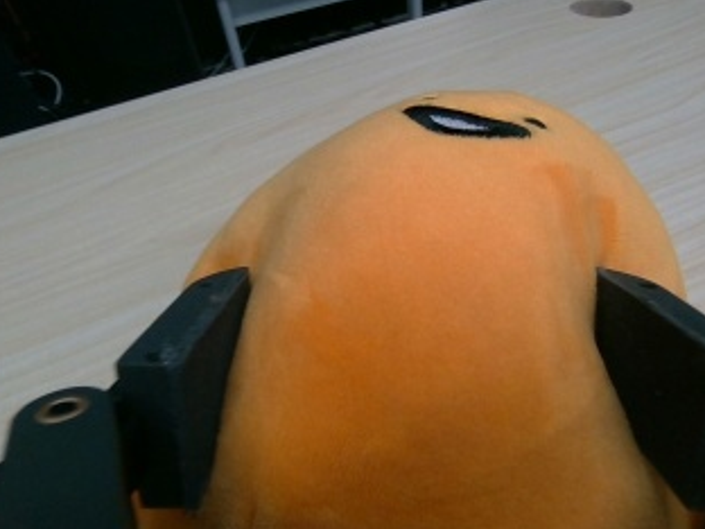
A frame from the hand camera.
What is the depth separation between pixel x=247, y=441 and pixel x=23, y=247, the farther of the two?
Depth difference is 18.2 centimeters.
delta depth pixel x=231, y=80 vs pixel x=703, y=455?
Depth difference is 31.5 centimeters.
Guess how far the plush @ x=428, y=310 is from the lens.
It's about 7.7 centimeters away.
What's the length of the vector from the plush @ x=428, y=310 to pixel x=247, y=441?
They're about 3.5 centimeters apart.
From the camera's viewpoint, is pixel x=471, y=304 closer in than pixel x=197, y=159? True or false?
true
